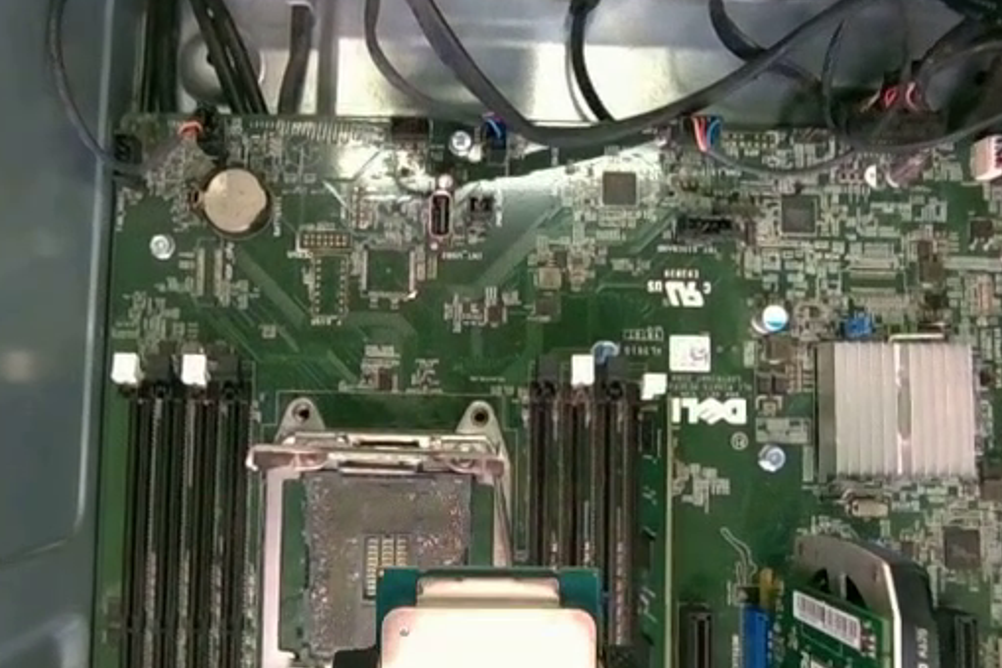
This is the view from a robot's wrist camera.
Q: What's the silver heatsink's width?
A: Around 4.7 cm
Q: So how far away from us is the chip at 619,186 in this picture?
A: Around 25.1 cm
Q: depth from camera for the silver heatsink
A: Around 23.9 cm
